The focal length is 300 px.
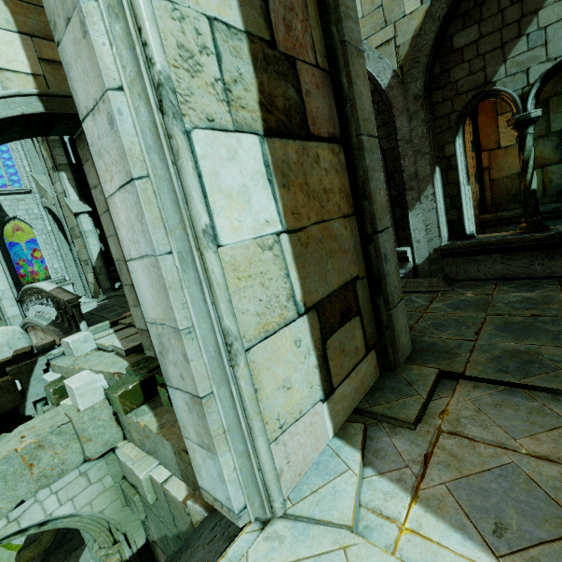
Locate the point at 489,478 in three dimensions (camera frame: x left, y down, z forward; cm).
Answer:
(-140, 132, 201)

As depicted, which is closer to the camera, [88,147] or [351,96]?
[351,96]

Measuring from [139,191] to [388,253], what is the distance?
2547 millimetres

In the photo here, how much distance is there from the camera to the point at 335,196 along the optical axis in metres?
2.76

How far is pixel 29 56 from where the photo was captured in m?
4.42

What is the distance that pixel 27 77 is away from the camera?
4.40 meters

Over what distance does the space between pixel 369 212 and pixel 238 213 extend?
161cm

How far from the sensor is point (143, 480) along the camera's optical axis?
13.3 feet

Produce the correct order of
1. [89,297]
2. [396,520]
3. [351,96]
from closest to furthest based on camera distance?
[396,520] → [351,96] → [89,297]

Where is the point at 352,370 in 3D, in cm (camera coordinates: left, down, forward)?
(-69, 85, 286)

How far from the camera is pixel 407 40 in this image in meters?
5.14

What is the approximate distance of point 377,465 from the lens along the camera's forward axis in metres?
2.27

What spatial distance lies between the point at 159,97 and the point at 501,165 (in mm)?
9131

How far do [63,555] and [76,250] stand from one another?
15456mm

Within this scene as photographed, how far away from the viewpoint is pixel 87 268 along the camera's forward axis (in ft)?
58.4

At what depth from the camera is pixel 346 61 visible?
2766mm

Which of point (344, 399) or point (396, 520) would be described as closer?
point (396, 520)

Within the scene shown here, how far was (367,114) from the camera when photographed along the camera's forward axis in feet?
9.87

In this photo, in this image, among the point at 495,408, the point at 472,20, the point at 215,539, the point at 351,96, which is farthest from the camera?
the point at 472,20

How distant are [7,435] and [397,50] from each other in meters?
9.04

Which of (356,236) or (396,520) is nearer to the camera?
(396,520)

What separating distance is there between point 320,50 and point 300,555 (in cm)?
380

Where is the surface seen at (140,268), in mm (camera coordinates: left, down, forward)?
(856, -76, 1823)
